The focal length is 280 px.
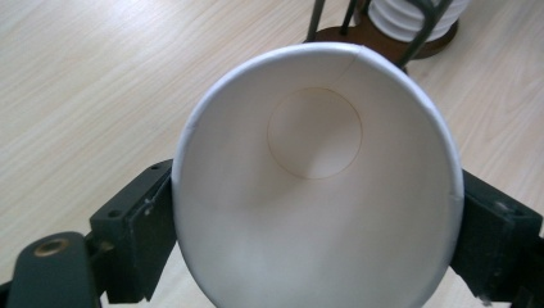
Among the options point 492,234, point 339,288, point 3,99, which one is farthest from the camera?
point 3,99

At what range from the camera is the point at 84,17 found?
28.3cm

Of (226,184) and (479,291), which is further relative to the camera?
(226,184)

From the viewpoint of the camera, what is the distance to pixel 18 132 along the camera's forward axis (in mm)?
238

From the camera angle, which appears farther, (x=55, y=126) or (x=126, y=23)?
(x=126, y=23)

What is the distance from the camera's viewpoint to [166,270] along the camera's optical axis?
0.205 m

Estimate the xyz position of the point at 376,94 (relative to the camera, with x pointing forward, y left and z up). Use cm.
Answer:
(8.4, -3.1, 1.8)

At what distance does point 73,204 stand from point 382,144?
0.234m

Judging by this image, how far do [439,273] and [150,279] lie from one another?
7.6cm

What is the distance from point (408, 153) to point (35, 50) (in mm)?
340

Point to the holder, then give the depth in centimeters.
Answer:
(376,41), 27.1 centimeters

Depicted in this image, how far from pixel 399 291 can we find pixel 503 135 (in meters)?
0.252

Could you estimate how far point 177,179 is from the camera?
0.078 metres

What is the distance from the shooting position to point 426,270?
0.079 meters

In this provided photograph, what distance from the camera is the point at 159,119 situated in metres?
0.247

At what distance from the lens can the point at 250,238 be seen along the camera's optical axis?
3.96 inches

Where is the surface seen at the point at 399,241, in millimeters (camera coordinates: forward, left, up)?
(89, -41, -28)

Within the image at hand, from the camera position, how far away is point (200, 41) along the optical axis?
277mm
